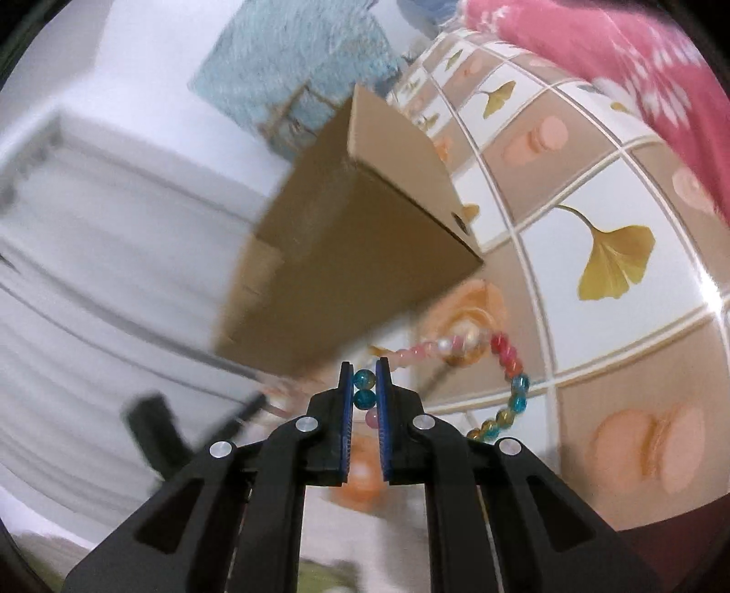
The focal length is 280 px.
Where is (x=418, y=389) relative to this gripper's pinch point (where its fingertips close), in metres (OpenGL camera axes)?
(0.032, -0.015, -0.028)

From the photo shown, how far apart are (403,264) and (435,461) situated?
120 mm

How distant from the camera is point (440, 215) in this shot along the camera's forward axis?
14.0cm

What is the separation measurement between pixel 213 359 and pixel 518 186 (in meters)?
1.45

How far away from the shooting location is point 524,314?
0.391 feet

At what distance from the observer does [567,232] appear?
10.6 centimetres

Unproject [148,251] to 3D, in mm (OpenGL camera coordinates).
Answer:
(-1168, 280, -1203)

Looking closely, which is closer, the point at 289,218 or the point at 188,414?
the point at 289,218

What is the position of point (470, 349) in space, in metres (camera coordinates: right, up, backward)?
(0.058, -0.025, -0.139)

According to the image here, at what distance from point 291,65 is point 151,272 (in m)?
1.54

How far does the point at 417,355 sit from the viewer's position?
0.537 feet

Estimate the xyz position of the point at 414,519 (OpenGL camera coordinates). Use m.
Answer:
(0.028, -0.116, -0.115)

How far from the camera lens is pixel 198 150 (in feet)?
4.49

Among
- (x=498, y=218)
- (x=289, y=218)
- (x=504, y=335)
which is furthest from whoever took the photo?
(x=289, y=218)

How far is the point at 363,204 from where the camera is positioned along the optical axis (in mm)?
132

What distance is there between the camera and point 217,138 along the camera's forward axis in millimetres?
1494

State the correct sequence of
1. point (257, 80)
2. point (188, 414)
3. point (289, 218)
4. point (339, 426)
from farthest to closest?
point (257, 80) → point (188, 414) → point (289, 218) → point (339, 426)

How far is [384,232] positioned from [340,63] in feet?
6.20

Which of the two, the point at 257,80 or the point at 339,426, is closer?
the point at 339,426

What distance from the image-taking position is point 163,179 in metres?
1.39

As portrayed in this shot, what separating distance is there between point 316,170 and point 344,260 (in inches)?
8.99

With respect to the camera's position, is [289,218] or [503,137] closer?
[503,137]

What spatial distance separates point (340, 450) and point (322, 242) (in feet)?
0.37

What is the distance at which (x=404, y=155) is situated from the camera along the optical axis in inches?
6.17

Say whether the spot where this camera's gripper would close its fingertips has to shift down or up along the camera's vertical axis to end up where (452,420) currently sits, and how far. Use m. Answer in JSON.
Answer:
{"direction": "down", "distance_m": 0.024}

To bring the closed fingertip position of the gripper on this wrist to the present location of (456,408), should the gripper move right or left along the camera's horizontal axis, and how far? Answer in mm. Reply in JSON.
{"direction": "right", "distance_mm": 48}

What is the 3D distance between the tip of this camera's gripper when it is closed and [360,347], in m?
0.09
